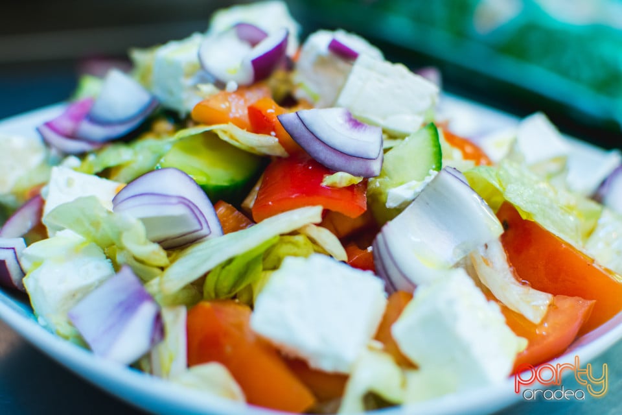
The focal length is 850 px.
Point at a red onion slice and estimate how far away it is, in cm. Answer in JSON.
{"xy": [435, 231], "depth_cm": 19.3}
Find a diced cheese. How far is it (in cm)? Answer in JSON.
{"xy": [319, 311], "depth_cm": 16.8}
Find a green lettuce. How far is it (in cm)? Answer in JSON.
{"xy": [107, 229], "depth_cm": 19.5}
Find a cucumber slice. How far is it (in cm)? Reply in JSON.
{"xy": [216, 166], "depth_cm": 21.9}
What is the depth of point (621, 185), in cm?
25.2
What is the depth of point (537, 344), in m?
0.183
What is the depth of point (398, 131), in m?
0.229
